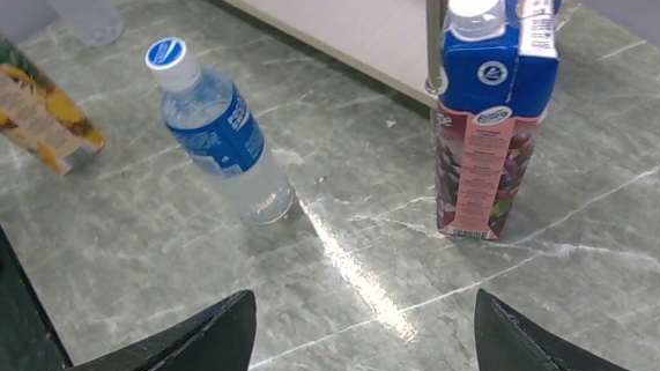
If the carton at <499, 52> gets towed away from the middle of the image, which side goes last, right or left?
Left.

Suppose a robot must pull the Pocari Sweat bottle at <206, 114>, not push it, so it lines up with the image centre. Which side of the Pocari Sweat bottle at <206, 114> should the gripper hold, right or left?
Right.

Which image half, right or left, should the arm drop a lid in so it shares a side with the Pocari Sweat bottle at <206, 114>?
Left.

